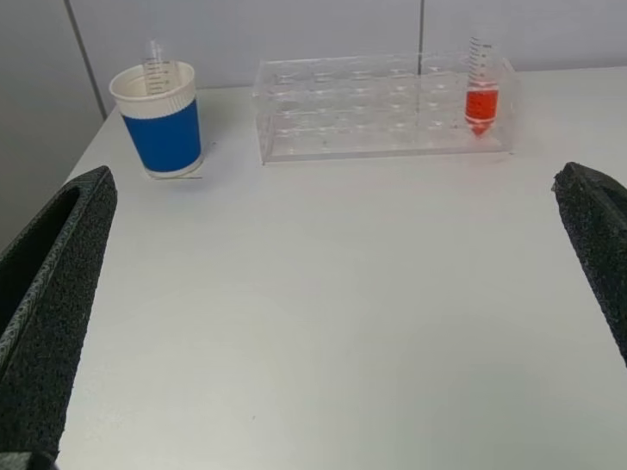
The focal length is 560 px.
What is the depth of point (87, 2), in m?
0.649
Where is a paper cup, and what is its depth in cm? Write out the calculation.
Pixel: (160, 114)
Edge pixels: (125, 124), (198, 117)
Size in pixels = √((198 − 125)² + (124 − 117)²) = 73 px
True size ≈ 6.7 cm
Depth = focal length × true size / size in pixels = 560 × 6.7 / 73 = 51.4 cm
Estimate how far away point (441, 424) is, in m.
0.326
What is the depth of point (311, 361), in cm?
37.0
